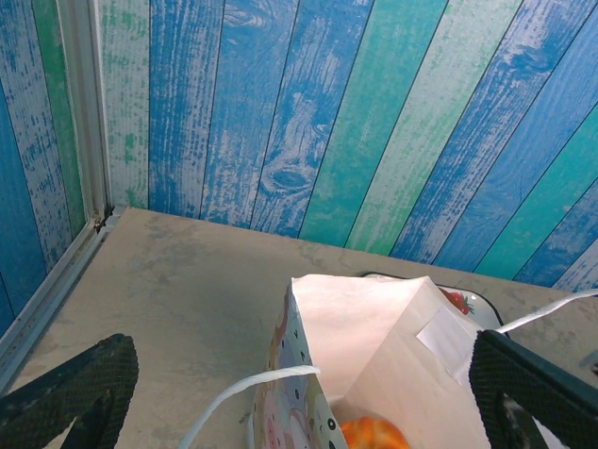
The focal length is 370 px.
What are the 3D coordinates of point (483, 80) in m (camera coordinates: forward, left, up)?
(0.540, -0.273, 0.213)

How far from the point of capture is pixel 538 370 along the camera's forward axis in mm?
70

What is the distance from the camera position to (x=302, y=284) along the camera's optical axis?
0.257 meters

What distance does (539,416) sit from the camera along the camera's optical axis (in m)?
0.068

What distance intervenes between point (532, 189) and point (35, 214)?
78.9 centimetres

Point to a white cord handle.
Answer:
(254, 379)

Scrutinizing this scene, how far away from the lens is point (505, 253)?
2.430ft

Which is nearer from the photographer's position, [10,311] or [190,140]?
[10,311]

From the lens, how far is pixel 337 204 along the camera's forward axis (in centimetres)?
67.5

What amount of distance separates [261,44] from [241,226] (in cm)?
32.5

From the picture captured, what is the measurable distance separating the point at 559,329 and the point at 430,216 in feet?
1.056

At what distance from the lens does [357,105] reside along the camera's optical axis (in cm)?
56.5

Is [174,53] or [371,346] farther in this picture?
[174,53]

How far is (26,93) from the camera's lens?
0.425 m

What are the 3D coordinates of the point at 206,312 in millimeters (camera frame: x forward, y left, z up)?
(527, 133, -126)

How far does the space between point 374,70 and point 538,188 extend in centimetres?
37.2

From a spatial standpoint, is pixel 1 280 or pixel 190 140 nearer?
pixel 1 280

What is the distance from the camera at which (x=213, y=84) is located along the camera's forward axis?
545mm
